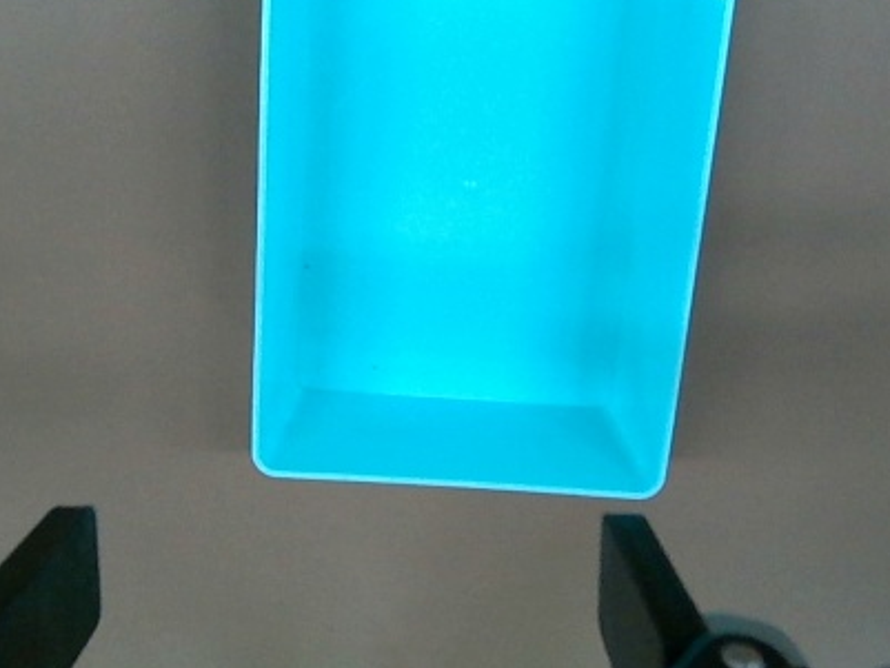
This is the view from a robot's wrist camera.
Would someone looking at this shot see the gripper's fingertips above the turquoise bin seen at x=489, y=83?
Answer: No.
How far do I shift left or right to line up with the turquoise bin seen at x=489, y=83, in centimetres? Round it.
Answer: Right by 6 cm.
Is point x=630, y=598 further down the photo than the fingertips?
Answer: Yes.
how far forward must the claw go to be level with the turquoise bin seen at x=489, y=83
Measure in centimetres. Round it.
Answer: Roughly 38 cm.
